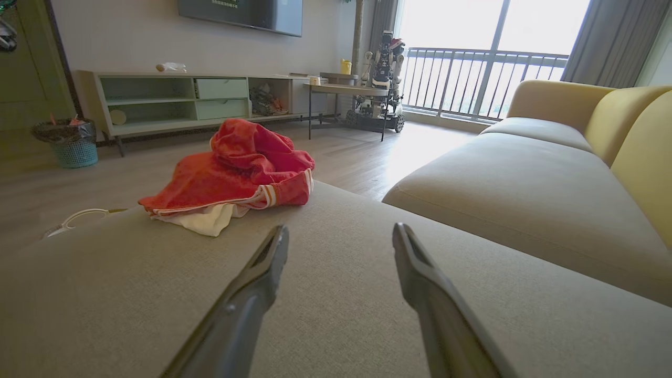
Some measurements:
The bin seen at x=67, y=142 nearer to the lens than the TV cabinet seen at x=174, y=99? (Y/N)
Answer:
Y
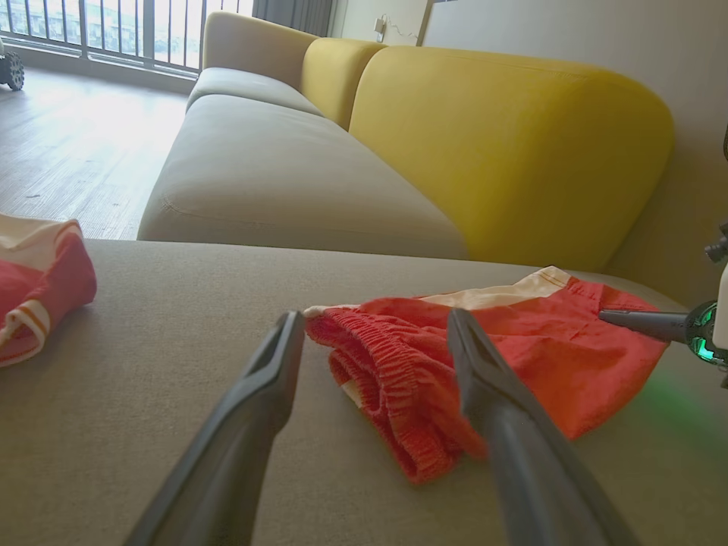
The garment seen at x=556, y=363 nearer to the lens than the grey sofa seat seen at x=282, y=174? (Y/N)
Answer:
Y
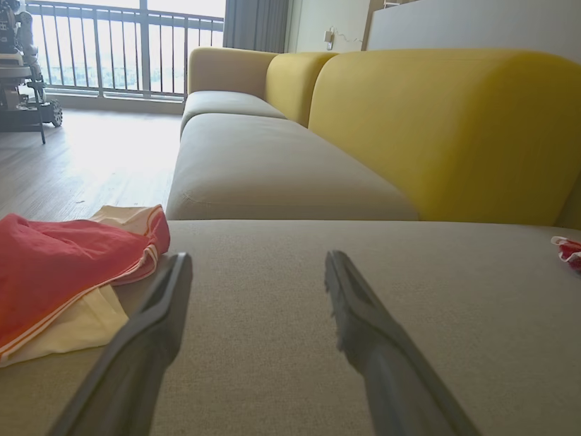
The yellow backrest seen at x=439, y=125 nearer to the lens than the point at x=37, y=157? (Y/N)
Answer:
Y
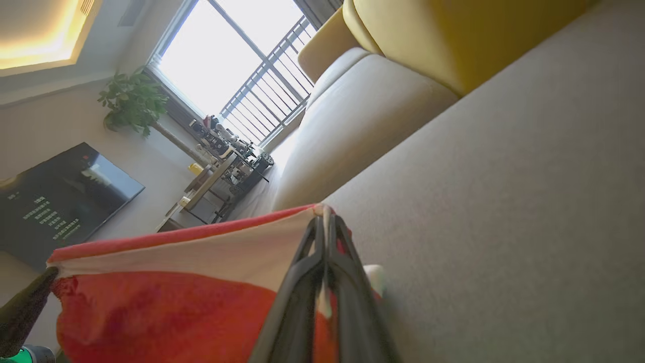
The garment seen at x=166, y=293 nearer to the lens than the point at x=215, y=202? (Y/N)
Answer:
Y
